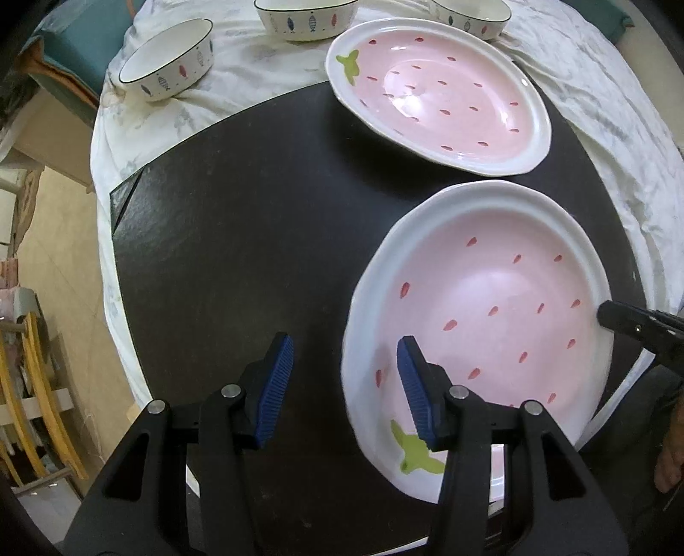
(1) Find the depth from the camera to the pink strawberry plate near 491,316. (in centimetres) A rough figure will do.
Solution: About 14 cm from the camera.
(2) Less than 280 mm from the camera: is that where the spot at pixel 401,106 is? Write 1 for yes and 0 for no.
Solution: 1
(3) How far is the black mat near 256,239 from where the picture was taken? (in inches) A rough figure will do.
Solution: About 6 in.
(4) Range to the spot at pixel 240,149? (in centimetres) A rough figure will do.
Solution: About 17 cm from the camera.
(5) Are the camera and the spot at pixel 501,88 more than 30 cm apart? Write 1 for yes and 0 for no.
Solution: 0
